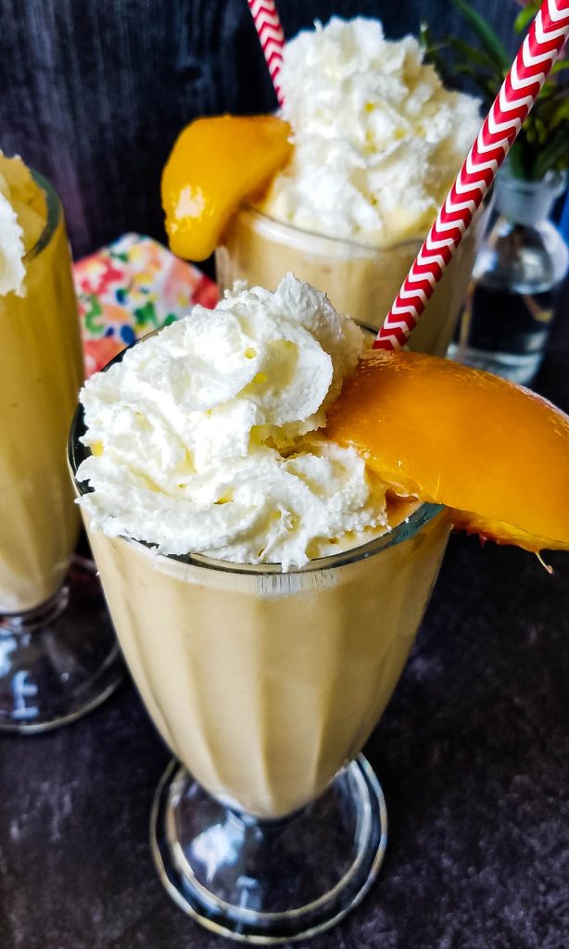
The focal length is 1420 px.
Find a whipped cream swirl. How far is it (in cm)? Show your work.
Location: (231, 434)
Edge pixels: (85, 511), (361, 348)
Apparent span = √((361 - 85)² + (511 - 348)²) = 321 px
True span ≈ 7.9 cm
Distance from the camera = focal length × true span / apparent span = 1420 × 7.9 / 321 = 34.9 cm
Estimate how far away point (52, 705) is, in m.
0.492
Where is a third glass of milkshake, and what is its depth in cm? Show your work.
Location: (254, 601)
Edge pixels: (226, 298), (287, 939)
Apparent span = √((287 - 226)² + (939 - 298)²) = 644 px
True span ≈ 16.3 cm
Distance from the camera = focal length × true span / apparent span = 1420 × 16.3 / 644 = 35.9 cm
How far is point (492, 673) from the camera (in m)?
0.492
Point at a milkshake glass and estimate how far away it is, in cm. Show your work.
Location: (269, 713)
Edge pixels: (269, 565), (269, 941)
Apparent span = 941 - 565 = 376 px
True span ≈ 10.3 cm
Distance from the camera = focal length × true span / apparent span = 1420 × 10.3 / 376 = 38.9 cm
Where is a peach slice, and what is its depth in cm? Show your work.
Location: (217, 175)
Edge pixels: (170, 246), (265, 117)
Apparent span = √((265 - 170)² + (246 - 117)²) = 160 px
True span ≈ 5.2 cm
Distance from the camera = focal length × true span / apparent span = 1420 × 5.2 / 160 = 46.1 cm
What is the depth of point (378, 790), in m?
0.461
